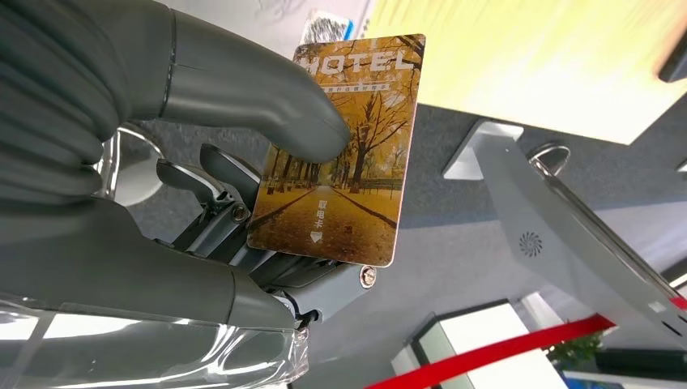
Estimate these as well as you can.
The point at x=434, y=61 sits 257 mm from the camera.
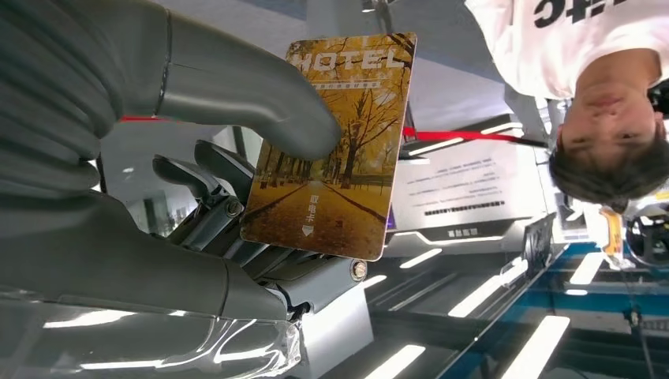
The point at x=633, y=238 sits 1635 mm from the camera.
